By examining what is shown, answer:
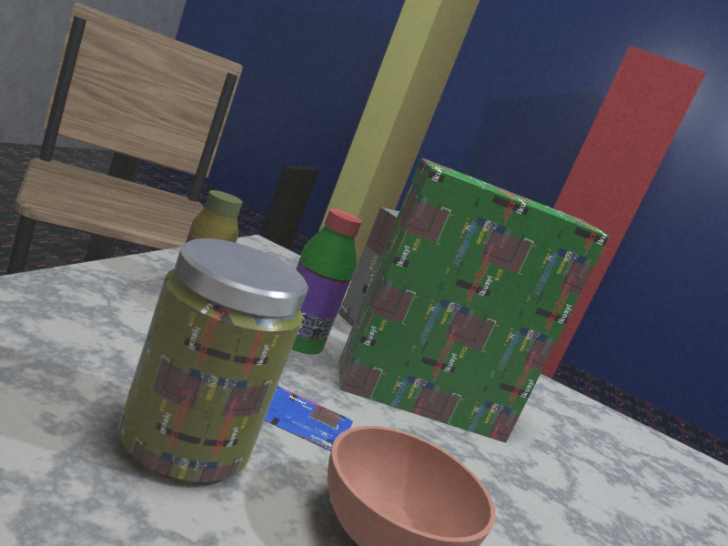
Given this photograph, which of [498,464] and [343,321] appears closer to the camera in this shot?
[498,464]

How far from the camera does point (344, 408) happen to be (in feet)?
1.692

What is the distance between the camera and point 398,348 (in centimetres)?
53.3

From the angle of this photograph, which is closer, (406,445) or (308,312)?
(406,445)

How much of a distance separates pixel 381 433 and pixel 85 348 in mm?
212

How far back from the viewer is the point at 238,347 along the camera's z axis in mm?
336

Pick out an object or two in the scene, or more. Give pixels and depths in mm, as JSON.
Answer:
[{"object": "jar", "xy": [211, 360], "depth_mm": 336}, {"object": "card", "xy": [306, 419], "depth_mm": 476}, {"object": "box", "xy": [467, 302], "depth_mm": 525}, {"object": "bowl", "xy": [405, 491], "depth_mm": 417}]

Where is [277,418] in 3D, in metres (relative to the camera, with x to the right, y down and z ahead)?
(-0.061, 0.102, 0.462)

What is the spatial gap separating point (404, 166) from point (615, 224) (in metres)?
0.854

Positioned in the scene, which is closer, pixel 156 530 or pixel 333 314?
pixel 156 530

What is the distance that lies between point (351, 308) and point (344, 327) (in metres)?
0.024

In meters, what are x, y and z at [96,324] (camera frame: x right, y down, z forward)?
(-0.200, 0.038, 0.492)

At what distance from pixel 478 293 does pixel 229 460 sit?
0.802 ft

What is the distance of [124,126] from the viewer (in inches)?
67.03

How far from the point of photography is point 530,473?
0.531 m

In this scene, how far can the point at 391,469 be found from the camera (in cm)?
42.0

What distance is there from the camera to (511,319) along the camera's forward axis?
53.2 cm

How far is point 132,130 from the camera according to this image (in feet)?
5.622
